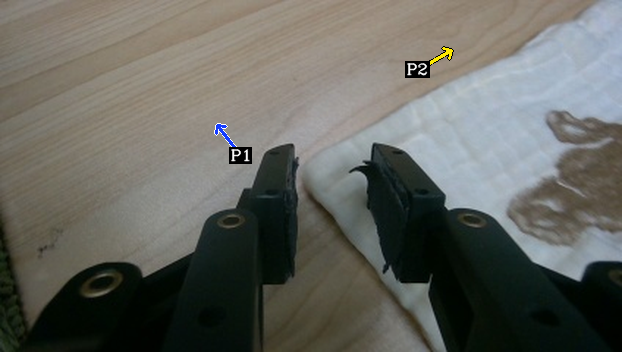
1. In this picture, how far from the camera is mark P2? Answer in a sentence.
The estimated depth of mark P2 from the camera is 142 millimetres.
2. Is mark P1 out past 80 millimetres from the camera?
Yes.
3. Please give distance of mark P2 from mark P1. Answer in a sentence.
A straight line from mark P2 to mark P1 would be 107 millimetres long.
